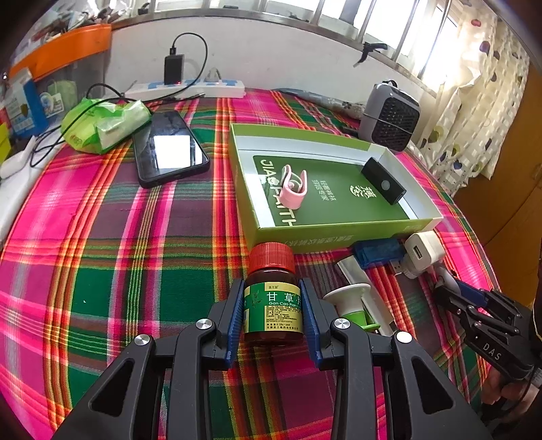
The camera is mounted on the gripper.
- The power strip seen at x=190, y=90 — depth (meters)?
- Approximately 0.317 m.
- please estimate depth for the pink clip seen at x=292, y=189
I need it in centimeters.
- Approximately 18.9 cm.
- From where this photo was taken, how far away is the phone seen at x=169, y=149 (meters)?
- Approximately 0.195 m.
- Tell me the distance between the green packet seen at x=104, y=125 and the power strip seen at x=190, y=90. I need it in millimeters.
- Approximately 224 mm.
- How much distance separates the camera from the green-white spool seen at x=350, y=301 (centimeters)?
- Approximately 11.7 cm.
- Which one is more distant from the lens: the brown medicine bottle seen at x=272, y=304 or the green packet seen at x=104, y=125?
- The green packet.
